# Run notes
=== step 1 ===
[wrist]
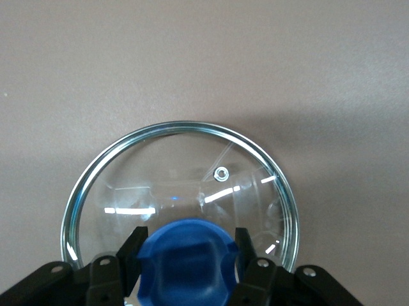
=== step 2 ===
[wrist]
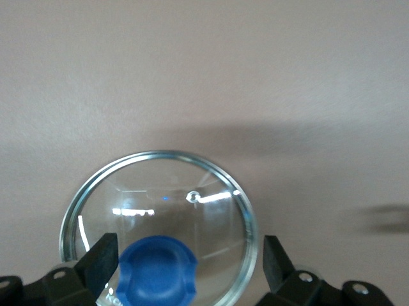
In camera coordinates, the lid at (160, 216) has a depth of 0.222 meters.
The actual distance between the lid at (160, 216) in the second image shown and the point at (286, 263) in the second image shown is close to 0.131 meters.
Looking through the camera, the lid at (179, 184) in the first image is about 0.193 meters away.
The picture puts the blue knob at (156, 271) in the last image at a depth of 0.173 meters.
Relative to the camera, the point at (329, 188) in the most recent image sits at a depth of 0.239 meters.
